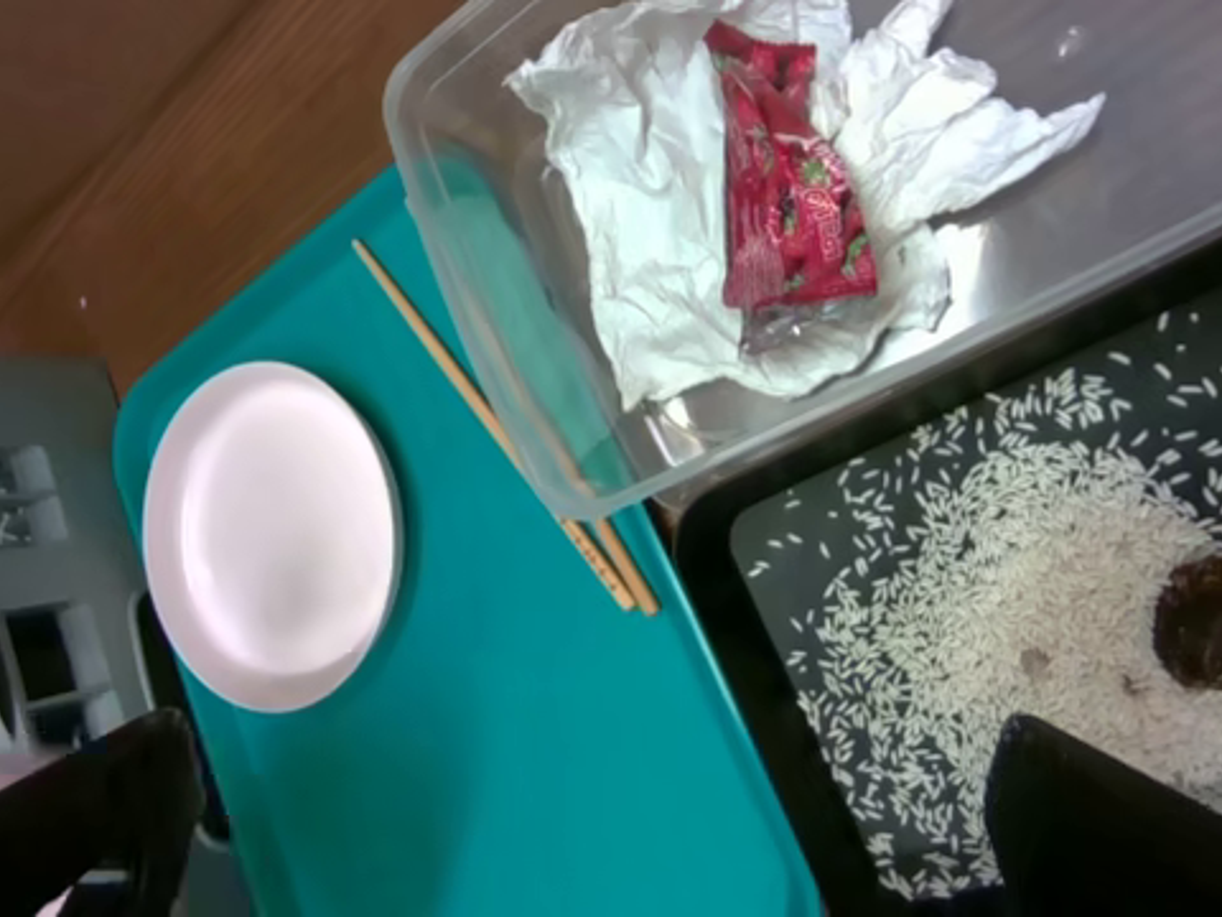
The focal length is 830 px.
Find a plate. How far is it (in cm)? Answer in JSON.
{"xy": [271, 497], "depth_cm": 45.7}
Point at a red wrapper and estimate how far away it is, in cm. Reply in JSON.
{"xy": [795, 227], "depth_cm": 29.2}
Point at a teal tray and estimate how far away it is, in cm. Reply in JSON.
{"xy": [520, 775], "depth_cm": 39.1}
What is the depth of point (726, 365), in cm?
33.4
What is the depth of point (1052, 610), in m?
0.29
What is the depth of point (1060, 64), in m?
0.29
